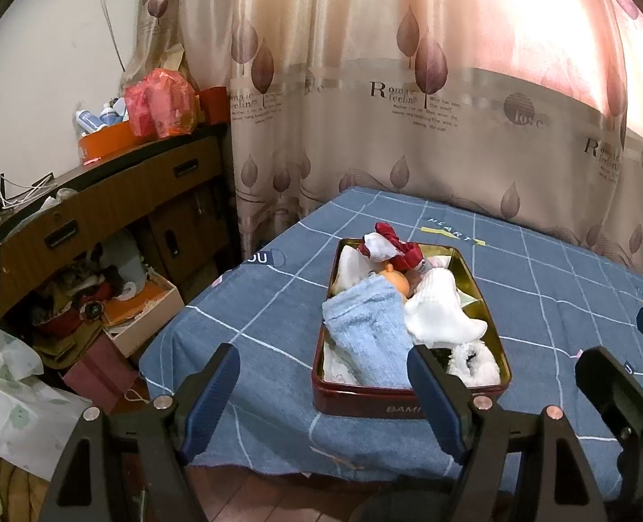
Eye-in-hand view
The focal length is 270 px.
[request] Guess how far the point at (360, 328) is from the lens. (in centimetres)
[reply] Approx. 22.9 centimeters.
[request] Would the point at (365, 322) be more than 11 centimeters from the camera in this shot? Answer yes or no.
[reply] Yes.
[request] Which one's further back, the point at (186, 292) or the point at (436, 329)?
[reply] The point at (186, 292).
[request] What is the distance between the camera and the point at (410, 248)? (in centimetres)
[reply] Approx. 28.6 centimeters.
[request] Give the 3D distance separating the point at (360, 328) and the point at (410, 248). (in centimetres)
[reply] Approx. 11.2 centimeters.
